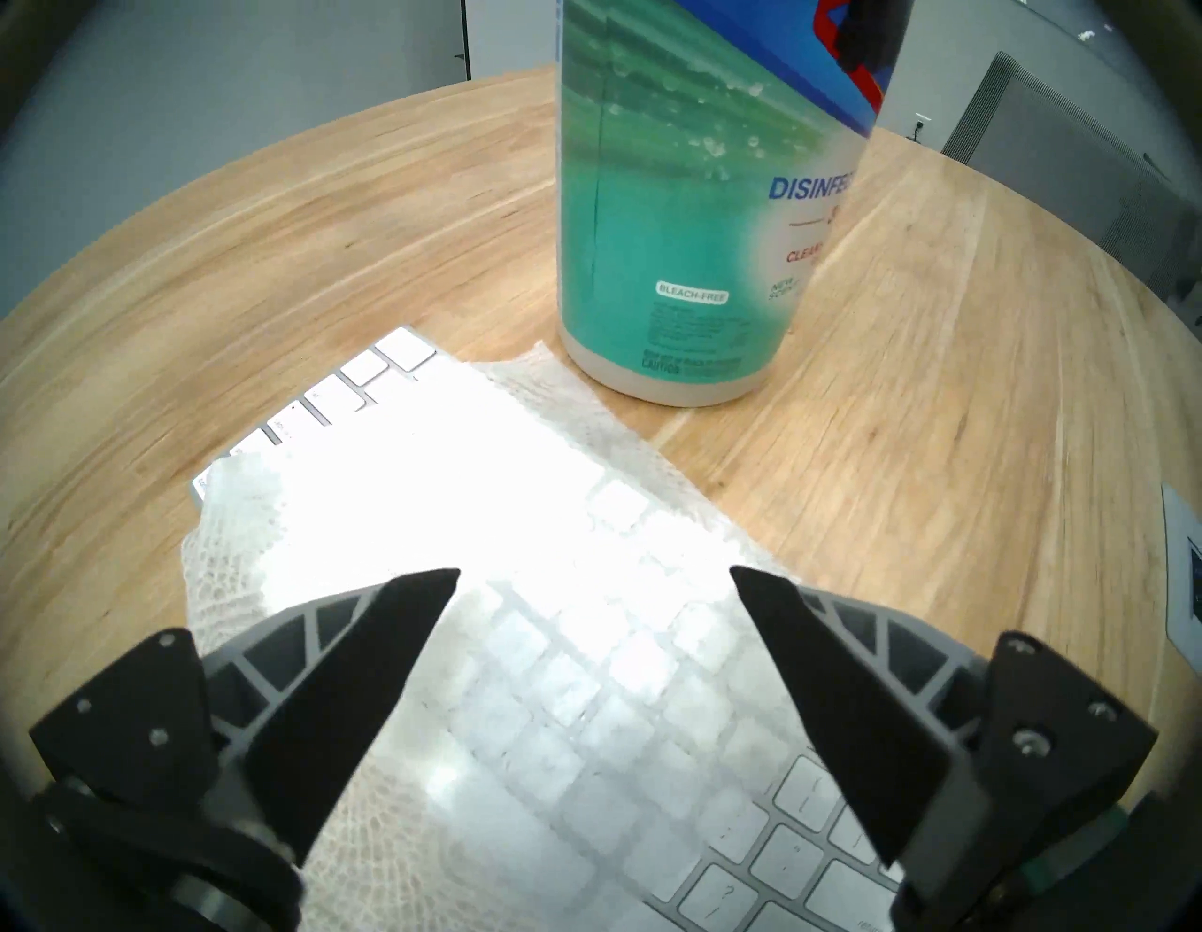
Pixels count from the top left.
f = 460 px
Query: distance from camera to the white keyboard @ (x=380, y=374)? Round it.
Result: About 0.19 m.
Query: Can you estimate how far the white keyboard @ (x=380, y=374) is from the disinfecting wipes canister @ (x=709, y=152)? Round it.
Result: I'd say 0.15 m.
